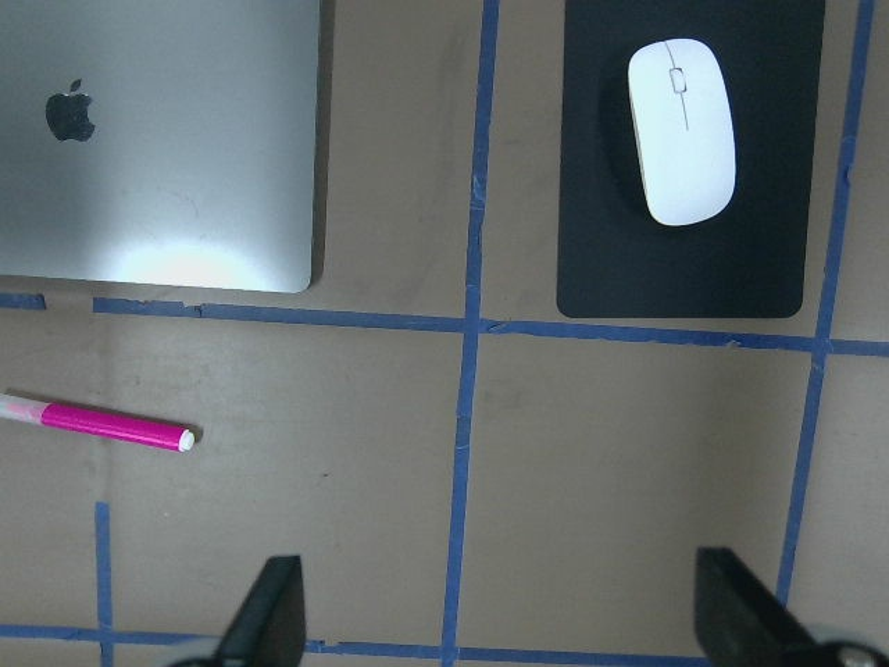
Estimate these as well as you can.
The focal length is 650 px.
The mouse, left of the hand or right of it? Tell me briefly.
The mouse? right.
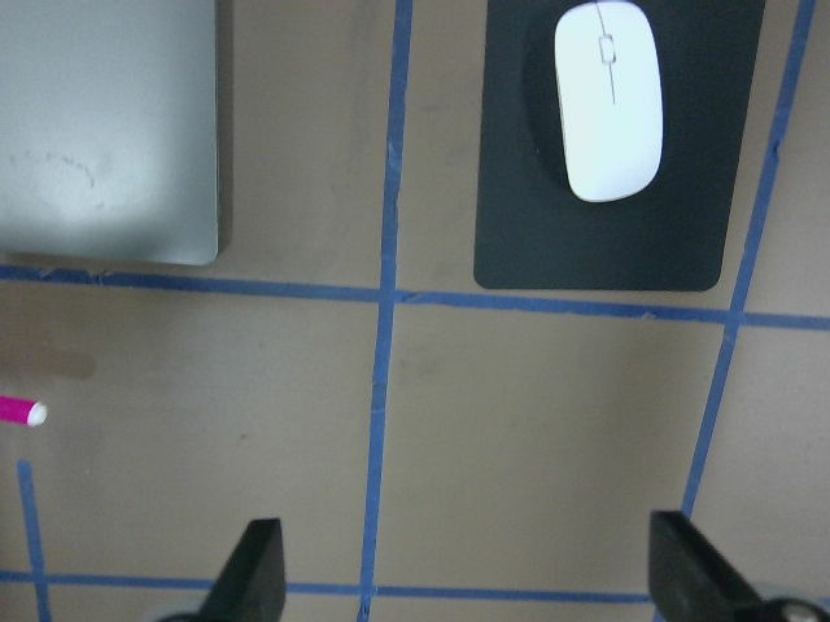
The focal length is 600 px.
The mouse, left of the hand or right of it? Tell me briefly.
The mouse? right.
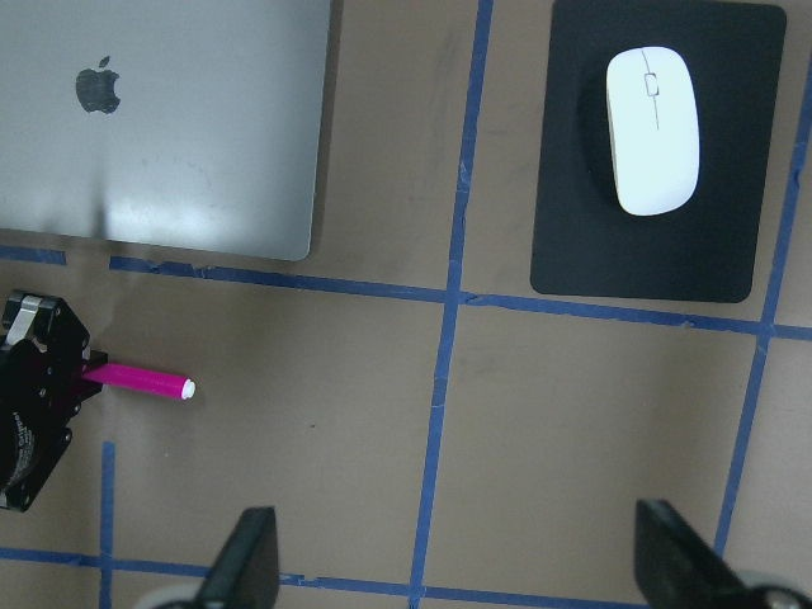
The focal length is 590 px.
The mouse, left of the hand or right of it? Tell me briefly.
The mouse? right.
